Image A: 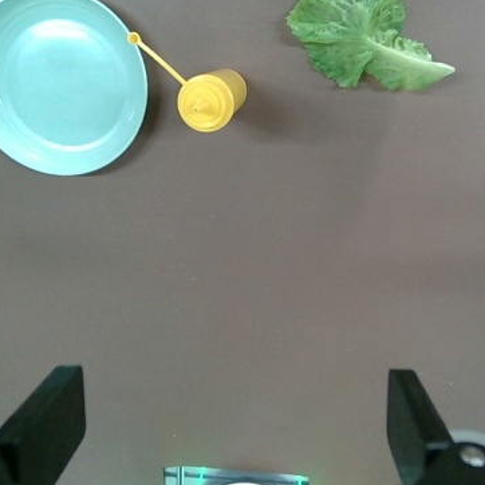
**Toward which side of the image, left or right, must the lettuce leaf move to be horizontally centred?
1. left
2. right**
1.

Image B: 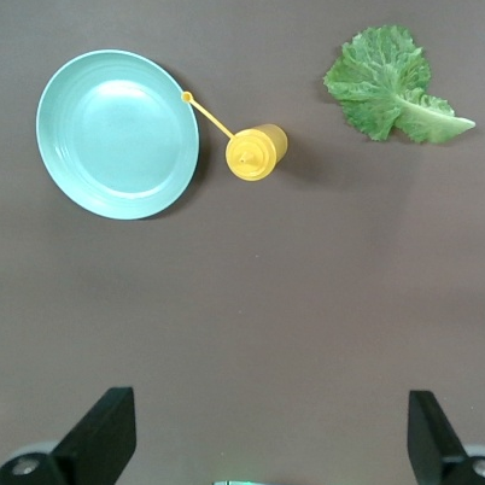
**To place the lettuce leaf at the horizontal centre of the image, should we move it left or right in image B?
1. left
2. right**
1.

